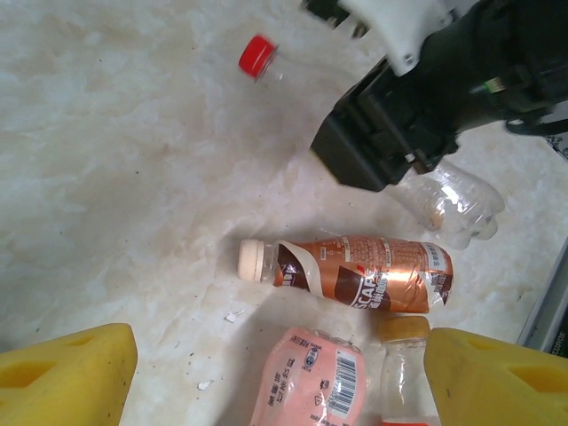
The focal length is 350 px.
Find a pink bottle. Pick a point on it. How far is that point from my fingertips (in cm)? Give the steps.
Where the fingertips would meet: pixel (281, 343), depth ≈ 9.4 cm
Pink bottle: pixel (306, 382), depth ≈ 21.4 cm
Forward = object depth - fingertip depth = 21.4 - 9.4 = 12.0 cm
Right of the fingertips ≈ 1.7 cm
Down from the fingertips ≈ 6.8 cm
Total distance = √(forward² + right² + down²) = √(12.0² + 1.7² + 6.8²) = 13.9 cm
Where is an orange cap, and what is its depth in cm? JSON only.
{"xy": [404, 328], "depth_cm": 27.5}
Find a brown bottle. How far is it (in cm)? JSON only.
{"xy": [355, 274], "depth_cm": 25.7}
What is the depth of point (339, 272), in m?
0.259
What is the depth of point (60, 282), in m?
0.249
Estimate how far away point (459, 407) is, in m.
0.078
